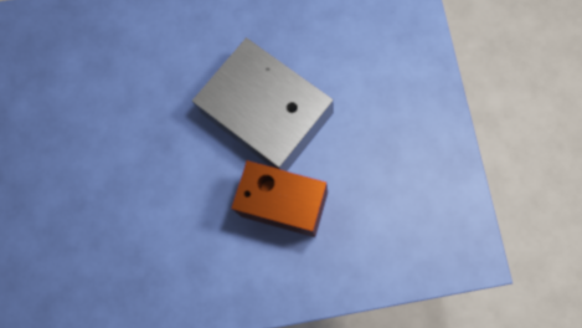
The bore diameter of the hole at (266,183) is 2.3 centimeters.
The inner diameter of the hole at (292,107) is 1.7 centimeters.
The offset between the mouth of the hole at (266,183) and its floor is 3.8 centimeters.
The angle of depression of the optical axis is 75°.
